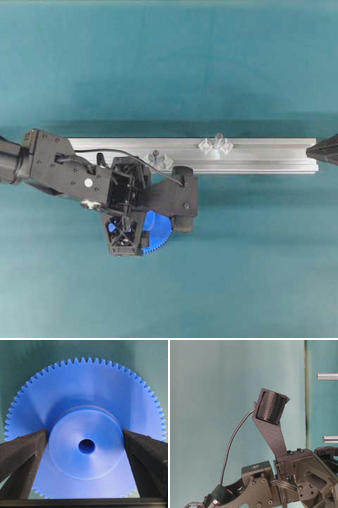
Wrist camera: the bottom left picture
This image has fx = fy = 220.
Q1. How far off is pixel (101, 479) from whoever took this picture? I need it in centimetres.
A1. 17.9

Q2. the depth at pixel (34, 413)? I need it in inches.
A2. 6.4

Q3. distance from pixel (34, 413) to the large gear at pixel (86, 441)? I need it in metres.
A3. 0.044

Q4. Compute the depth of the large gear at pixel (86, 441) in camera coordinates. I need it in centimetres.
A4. 17.0

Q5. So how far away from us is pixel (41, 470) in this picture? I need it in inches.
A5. 6.8

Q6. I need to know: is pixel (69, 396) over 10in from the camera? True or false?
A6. false

